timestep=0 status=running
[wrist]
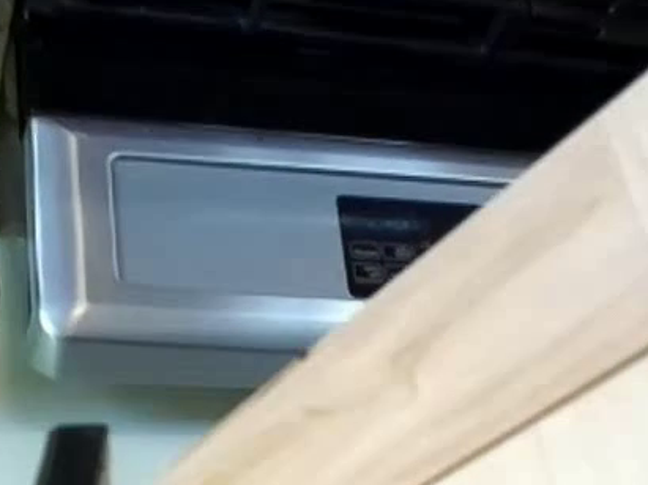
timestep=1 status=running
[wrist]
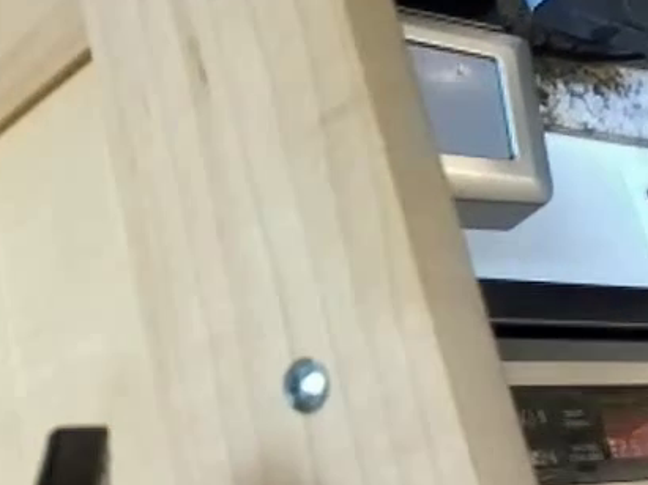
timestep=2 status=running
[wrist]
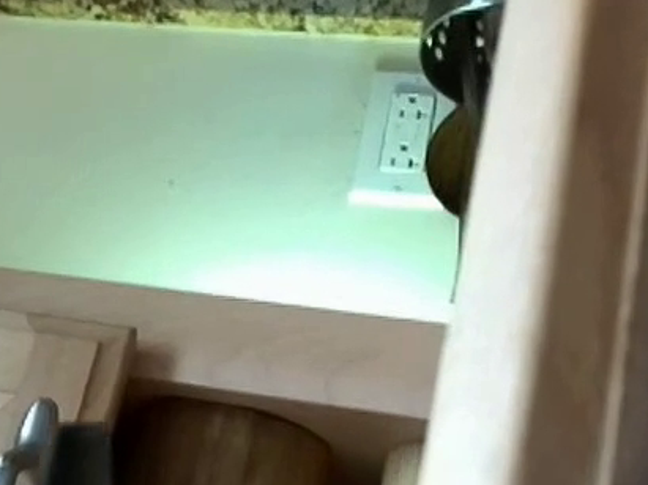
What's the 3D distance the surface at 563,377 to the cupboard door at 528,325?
0.8 centimetres.
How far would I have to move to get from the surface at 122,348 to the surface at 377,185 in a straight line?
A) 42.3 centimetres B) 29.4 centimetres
A)
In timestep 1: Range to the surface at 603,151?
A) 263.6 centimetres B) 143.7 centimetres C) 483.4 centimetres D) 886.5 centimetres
B)
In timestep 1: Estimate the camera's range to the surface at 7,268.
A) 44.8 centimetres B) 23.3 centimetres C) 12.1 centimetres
B)
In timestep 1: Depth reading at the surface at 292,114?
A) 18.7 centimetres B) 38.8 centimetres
A)
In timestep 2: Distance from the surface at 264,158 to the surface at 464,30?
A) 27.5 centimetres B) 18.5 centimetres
B)
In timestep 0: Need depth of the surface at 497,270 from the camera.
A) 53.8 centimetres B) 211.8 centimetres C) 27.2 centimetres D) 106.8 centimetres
C)
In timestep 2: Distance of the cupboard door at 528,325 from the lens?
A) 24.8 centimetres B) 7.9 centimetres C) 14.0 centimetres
C)
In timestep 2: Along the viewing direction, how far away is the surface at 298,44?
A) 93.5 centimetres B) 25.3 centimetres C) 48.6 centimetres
A)
